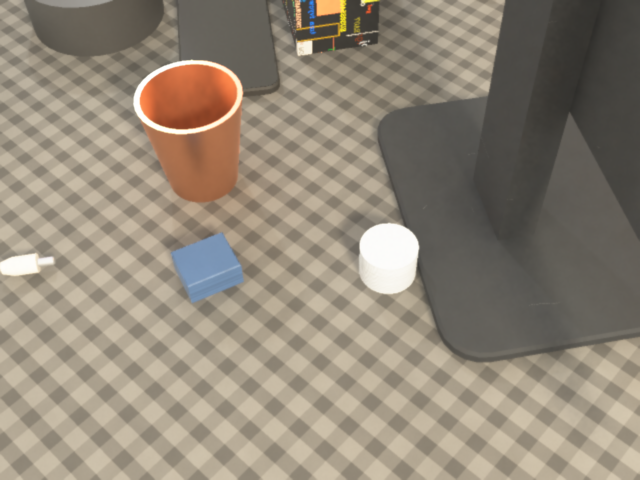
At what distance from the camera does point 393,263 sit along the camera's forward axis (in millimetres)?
510

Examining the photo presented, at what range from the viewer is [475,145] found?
0.595 metres

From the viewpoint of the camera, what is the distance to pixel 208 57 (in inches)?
26.21

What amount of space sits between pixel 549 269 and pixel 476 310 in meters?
0.058

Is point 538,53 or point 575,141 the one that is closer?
point 538,53

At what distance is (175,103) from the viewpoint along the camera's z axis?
0.571 m

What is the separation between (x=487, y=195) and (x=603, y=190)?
85 millimetres

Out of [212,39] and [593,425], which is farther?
[212,39]

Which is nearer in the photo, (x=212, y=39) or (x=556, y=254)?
(x=556, y=254)

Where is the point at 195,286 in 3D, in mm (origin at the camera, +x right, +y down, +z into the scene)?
(-77, 29, 515)

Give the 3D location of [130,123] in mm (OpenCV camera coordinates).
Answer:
(-145, -89, 632)

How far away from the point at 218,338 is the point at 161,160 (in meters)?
0.129

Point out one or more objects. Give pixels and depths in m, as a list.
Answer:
- block (207,267): 0.520 m
- plug (25,264): 0.535 m

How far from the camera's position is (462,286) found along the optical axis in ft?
1.699

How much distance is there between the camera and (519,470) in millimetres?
453

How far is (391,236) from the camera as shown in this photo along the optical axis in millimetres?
524

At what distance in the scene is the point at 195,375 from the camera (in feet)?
1.621

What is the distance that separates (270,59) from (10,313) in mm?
283
